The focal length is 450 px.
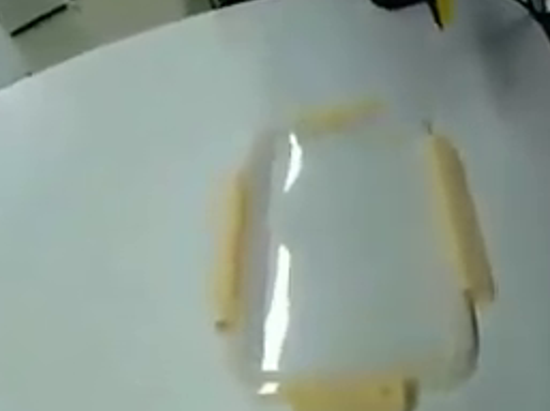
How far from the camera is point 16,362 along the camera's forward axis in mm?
303

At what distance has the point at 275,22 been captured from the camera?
1.549 feet

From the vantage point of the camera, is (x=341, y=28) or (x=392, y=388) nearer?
(x=392, y=388)

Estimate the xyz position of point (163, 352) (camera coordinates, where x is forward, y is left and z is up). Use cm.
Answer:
(27.0, 7.1, -9.3)

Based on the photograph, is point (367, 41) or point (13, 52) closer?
point (367, 41)

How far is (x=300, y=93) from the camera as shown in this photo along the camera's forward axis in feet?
1.248

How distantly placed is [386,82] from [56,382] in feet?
1.134

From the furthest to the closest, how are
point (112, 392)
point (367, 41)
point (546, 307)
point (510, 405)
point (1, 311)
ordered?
point (367, 41) → point (1, 311) → point (112, 392) → point (546, 307) → point (510, 405)

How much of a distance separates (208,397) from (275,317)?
6.1 centimetres

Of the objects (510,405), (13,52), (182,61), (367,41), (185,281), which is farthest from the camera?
(13,52)

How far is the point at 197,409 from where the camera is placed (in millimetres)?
239

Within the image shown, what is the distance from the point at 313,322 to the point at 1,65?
2921 mm

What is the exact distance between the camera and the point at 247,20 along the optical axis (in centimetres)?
49.8

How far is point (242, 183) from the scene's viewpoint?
32.9 centimetres

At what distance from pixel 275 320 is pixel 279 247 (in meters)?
0.050

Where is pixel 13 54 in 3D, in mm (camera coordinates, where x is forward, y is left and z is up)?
(2497, 1706, 1016)

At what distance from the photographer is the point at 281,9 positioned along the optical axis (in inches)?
19.23

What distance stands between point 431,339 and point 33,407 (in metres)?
0.276

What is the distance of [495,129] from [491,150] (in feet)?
0.071

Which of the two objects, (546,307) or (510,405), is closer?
(510,405)

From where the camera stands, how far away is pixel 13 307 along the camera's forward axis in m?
0.339

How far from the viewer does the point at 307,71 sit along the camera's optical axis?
1.302 ft

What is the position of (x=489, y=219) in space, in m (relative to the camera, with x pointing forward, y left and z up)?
(0.254, -0.130, -0.007)
